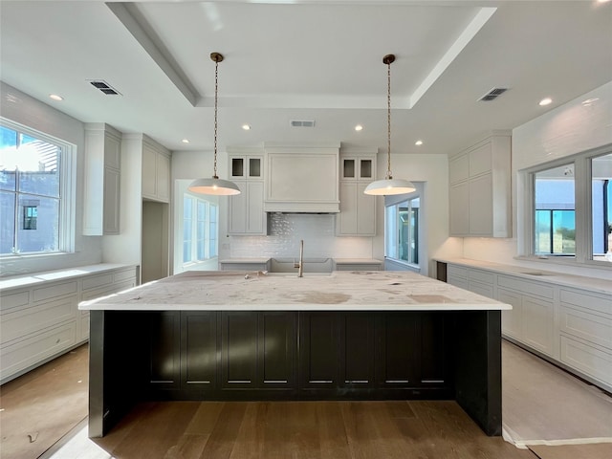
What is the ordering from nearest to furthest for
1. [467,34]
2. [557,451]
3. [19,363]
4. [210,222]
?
[557,451] → [467,34] → [19,363] → [210,222]

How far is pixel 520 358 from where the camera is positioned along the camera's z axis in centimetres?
283

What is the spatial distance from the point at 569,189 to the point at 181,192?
569 centimetres

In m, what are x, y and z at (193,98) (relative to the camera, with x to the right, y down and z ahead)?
(-1.23, -1.43, 2.91)

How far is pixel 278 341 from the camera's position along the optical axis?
6.73 ft

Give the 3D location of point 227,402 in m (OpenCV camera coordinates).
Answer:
(-0.61, 1.34, 2.06)

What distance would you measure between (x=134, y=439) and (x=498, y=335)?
97.1 inches

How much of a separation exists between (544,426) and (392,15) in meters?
3.05

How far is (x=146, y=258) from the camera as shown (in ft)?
15.4

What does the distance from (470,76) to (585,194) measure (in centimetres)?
184

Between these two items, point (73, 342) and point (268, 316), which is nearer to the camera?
point (268, 316)

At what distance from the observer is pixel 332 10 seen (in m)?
1.83

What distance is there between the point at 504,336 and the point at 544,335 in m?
0.65

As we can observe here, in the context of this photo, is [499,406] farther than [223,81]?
No

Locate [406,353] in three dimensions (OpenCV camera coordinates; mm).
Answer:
(793, 973, 2088)

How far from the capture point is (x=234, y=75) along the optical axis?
8.47 ft

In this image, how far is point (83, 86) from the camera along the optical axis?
2.60 meters

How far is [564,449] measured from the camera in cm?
165

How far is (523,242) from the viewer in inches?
140

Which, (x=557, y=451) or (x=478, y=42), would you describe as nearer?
(x=557, y=451)

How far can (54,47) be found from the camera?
6.69 feet

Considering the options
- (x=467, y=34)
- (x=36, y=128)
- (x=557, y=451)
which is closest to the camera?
(x=557, y=451)

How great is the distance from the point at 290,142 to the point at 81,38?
261 centimetres
